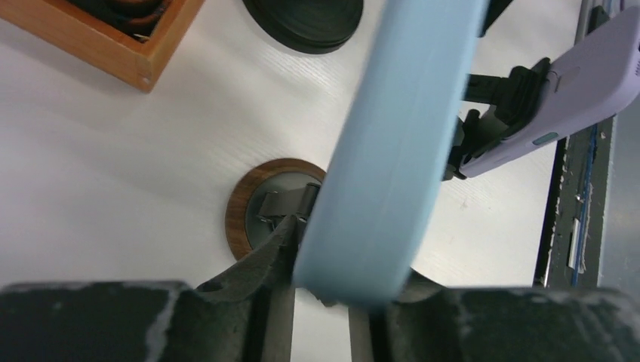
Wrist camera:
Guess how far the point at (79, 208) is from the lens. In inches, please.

It's roughly 7.2 in from the lens.

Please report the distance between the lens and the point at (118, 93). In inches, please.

The camera is 7.8 in from the point at (118, 93).

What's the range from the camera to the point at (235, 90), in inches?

Around 9.2 in.

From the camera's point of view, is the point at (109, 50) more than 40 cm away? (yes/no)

no

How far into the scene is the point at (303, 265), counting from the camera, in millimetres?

The camera is 69 mm from the point at (303, 265).

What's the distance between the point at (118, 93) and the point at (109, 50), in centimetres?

Roughly 3.5 cm in a straight line.

